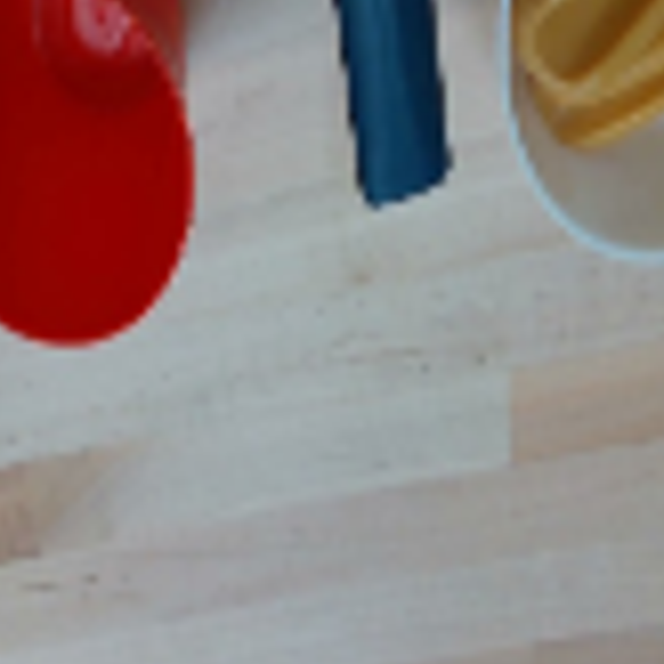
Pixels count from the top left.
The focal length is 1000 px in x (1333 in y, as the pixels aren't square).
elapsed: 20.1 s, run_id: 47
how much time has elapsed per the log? The elapsed time is 20.1 s.
Would you say the point seen at (60,125) lies more than 80 centimetres from where the camera is? True or false? false
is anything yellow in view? Yes, at the top right.
Which one is farther, camera-wise: the point seen at (611,174) or the spot at (166,611)? spot at (166,611)
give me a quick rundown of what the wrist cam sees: A blurry view of a pale wooden surface with a few things cut off along the top. There's a rounded red object at the top left, a dark blue strip-like piece near the top middle, and something yellow inside a pale curved rim at the top right. The lower part of the surface is clear.
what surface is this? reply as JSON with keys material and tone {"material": "wood", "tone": "light"}
